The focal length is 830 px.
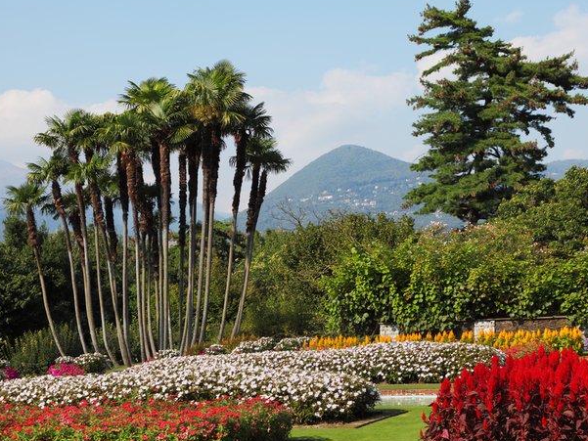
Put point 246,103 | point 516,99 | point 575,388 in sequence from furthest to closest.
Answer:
1. point 516,99
2. point 246,103
3. point 575,388

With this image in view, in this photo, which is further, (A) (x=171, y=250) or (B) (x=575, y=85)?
(A) (x=171, y=250)

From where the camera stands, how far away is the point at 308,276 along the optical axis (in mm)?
33641

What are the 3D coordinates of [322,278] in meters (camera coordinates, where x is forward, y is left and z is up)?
(24.49, -0.84, -1.70)

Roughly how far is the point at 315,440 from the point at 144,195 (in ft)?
70.5

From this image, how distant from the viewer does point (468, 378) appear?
7.87m

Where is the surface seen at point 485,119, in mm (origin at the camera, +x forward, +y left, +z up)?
(40973, -9502, 4994)

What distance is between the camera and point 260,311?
29820mm

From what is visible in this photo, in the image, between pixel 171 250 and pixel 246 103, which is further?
pixel 171 250

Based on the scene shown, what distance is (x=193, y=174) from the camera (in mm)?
28918

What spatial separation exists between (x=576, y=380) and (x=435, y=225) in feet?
87.7

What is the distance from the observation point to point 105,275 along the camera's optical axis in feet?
136

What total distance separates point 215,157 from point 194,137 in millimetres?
1230

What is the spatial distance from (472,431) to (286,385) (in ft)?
15.4

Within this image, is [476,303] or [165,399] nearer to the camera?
[165,399]

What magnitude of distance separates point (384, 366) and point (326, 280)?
808 centimetres

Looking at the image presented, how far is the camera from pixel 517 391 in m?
7.70

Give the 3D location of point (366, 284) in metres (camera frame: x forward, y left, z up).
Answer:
(23.08, -2.01, -1.77)

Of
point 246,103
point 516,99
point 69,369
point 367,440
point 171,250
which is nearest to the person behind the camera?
point 367,440

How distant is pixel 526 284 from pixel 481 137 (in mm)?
21057

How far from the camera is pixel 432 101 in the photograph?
4212 centimetres

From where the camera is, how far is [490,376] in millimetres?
7740

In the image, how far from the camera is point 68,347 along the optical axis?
2976 centimetres
